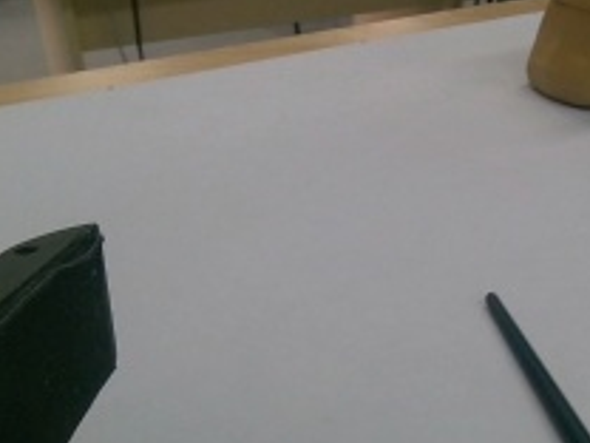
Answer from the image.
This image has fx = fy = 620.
Tell me the distance between the camera and the brush seen at (577, 438). A rough figure will do.
Answer:
17 cm
Find the distance between the brush seen at (577, 438) and point (134, 129). A rough figure will do.
Answer:
28 cm
distance point (205, 140) and point (509, 274)
A rough figure will do.
Answer:
18 cm
Given point (134, 129) and point (117, 220), return the one closer to the camera.
Answer:
point (117, 220)
Please compute the straight-line distance between point (92, 115) and point (117, 137). A rough figure will do.
Answer:
4 cm
What distance separates point (205, 140) from the camera? A rough figure will do.
Answer:
35 cm
Which is closest to the camera between point (509, 274) and point (92, 115)?
Answer:
point (509, 274)
